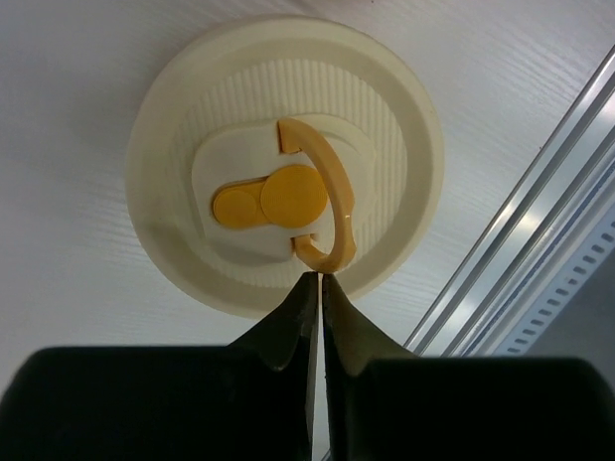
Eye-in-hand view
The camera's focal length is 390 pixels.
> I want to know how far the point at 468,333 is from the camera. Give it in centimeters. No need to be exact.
Looks like 31 cm.
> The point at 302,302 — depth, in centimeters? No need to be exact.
Roughly 11 cm.
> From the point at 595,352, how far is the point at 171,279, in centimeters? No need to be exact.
Around 43 cm, point to point.
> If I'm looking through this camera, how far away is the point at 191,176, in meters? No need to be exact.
The depth is 0.13 m.
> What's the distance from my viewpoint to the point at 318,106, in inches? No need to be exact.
Close to 5 in.
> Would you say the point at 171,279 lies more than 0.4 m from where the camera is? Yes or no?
no
